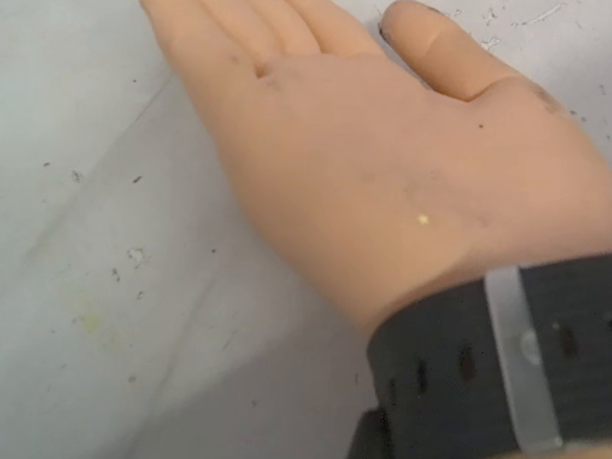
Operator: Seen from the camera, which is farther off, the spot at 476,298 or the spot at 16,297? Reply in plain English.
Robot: The spot at 16,297 is the more distant one.
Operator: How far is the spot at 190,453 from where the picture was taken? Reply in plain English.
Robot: Looks like 14.6 centimeters.
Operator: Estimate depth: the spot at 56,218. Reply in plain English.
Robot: About 17.7 centimeters from the camera.
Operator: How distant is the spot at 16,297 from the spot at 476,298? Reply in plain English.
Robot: It's about 12.6 centimeters.
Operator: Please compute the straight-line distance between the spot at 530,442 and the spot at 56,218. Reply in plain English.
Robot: Best guess: 14.2 centimeters.
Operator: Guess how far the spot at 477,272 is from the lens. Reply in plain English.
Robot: The spot at 477,272 sits about 10.1 centimeters away.
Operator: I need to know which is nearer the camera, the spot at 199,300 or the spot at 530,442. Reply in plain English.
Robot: The spot at 530,442 is in front.
